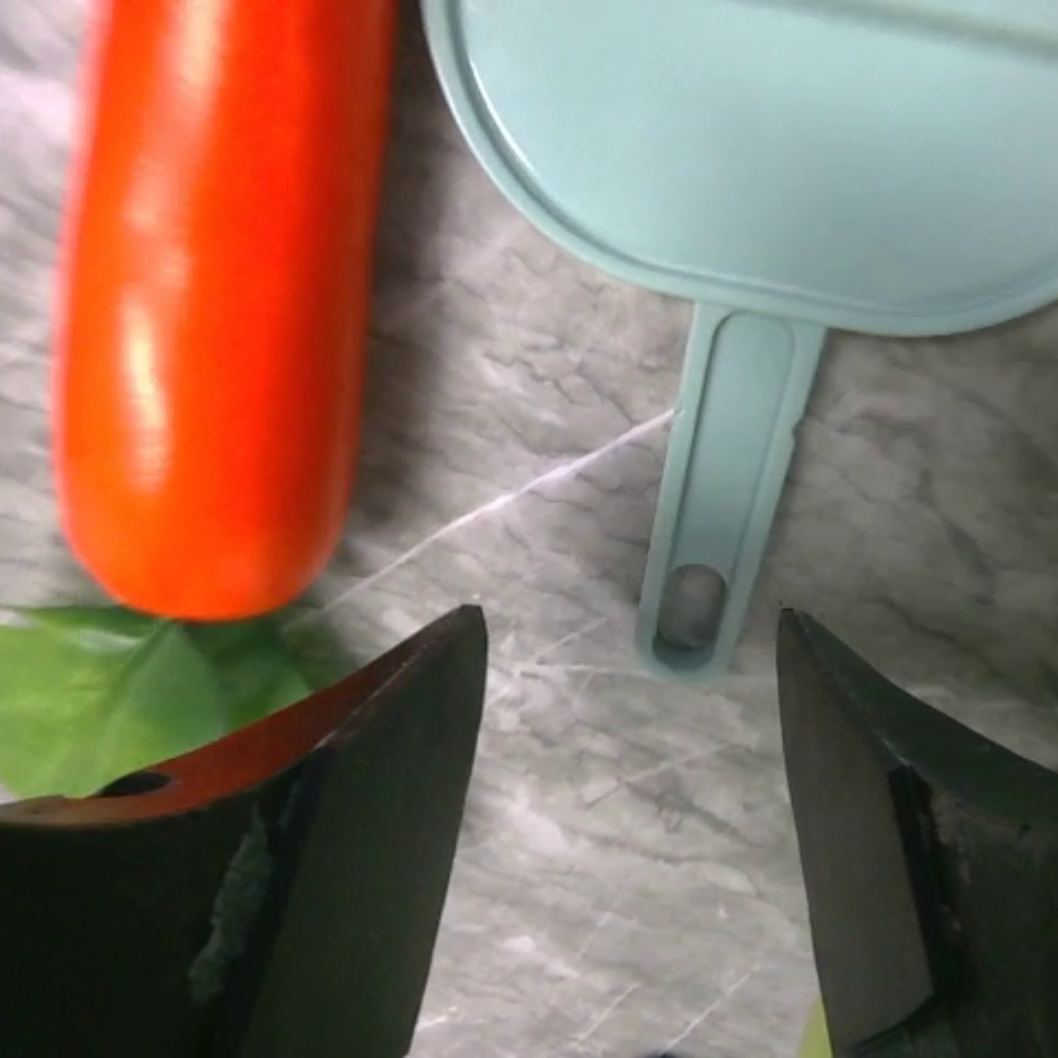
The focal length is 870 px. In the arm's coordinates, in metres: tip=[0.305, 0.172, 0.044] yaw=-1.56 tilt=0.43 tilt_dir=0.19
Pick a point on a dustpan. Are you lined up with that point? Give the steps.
Dustpan: at (805, 166)
Going straight down, the gripper lands at: (645, 553)
Offset right in the picture ≈ 0.027 m
Offset up in the picture ≈ 0.073 m
Picture right, in the arm's axes = (cos(yaw), sin(yaw)) = (cos(-1.56), sin(-1.56)) = (0.011, -1.000)
Picture up, in the arm's axes = (-sin(yaw), cos(yaw)) = (1.000, 0.011)
Move = offset right × picture right + offset up × picture up = 0.027 × (0.011, -1.000) + 0.073 × (1.000, 0.011) = (0.073, -0.026) m
Target = tip + move = (0.305, 0.172) + (0.073, -0.026) = (0.378, 0.146) m
Length of the move = √(0.073² + (-0.026)²) = 0.077 m
Lined up (within 0.02 m)? 0.077 ≥ 0.02, so no
